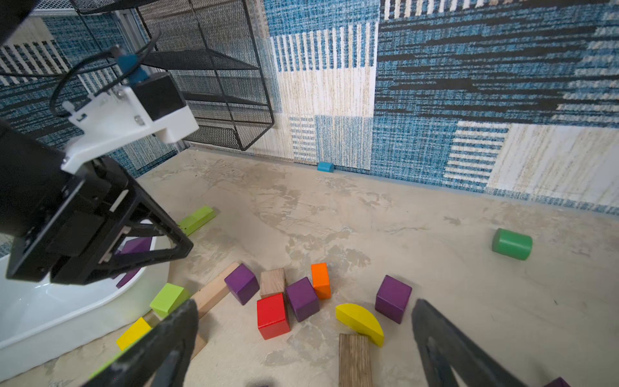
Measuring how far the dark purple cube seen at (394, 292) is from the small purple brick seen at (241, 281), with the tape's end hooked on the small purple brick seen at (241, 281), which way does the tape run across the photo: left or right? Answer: right
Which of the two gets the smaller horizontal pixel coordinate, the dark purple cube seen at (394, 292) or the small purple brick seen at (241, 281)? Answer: the small purple brick
